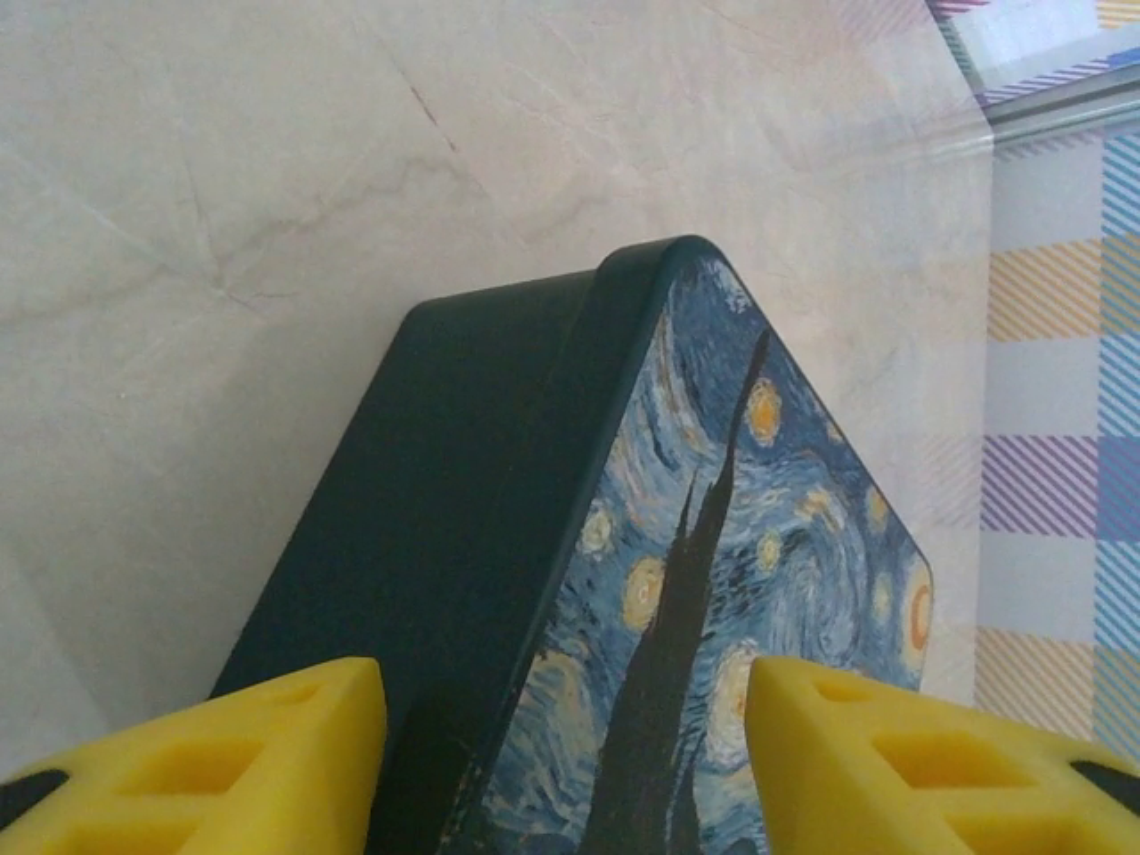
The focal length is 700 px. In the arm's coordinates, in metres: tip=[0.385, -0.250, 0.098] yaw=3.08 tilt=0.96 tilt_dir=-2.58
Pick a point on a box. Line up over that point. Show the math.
Box: at (537, 588)
Where the gripper would land: (562, 693)
Offset right in the picture ≈ -0.004 m
Offset up in the picture ≈ 0.014 m
Picture right, in the arm's axes = (cos(yaw), sin(yaw)) = (cos(3.08), sin(3.08)) = (-0.998, 0.062)
Picture up, in the arm's axes = (-sin(yaw), cos(yaw)) = (-0.062, -0.998)
Move = offset right × picture right + offset up × picture up = -0.004 × (-0.998, 0.062) + 0.014 × (-0.062, -0.998) = (0.003, -0.014) m
Goal = tip + move = (0.385, -0.250) + (0.003, -0.014) = (0.388, -0.264) m
Distance to move = √(0.003² + (-0.014)²) = 0.014 m
Lined up already (within 0.02 m)? 0.014 < 0.02, so yes
